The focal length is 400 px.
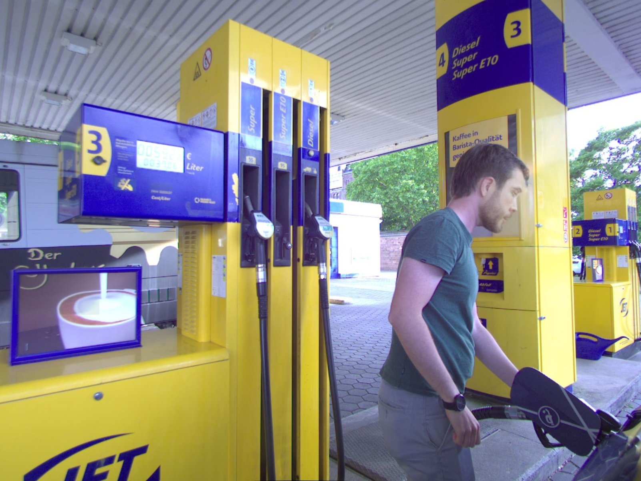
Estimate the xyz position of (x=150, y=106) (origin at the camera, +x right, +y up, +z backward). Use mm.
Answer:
(-536, 407, -1227)

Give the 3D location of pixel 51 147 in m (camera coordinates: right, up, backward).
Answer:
(-3.16, 1.05, -4.53)

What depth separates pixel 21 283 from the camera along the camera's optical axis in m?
4.18

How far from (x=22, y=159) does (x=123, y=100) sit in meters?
4.11

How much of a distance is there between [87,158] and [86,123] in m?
0.11

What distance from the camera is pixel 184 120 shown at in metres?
1.49

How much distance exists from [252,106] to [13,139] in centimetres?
412

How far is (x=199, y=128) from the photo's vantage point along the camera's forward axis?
52.8 inches

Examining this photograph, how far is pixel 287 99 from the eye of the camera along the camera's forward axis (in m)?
1.56

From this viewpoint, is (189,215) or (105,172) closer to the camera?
(105,172)

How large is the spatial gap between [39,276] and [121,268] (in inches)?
34.2

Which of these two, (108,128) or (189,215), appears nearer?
(108,128)

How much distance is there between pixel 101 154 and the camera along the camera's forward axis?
120cm

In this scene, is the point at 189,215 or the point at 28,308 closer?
the point at 189,215

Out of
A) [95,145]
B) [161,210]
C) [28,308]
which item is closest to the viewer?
[95,145]

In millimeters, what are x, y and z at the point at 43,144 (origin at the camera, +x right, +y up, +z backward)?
(-3248, 1077, -4516)

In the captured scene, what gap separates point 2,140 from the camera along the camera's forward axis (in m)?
4.26

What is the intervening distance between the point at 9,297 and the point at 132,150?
13.0 feet

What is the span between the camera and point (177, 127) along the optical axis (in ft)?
4.26

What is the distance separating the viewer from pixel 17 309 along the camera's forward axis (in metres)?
4.17

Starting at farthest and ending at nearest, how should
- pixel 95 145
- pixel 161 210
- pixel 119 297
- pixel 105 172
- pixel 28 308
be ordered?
1. pixel 119 297
2. pixel 28 308
3. pixel 161 210
4. pixel 95 145
5. pixel 105 172

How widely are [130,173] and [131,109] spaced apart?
209mm

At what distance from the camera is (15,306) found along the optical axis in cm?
419
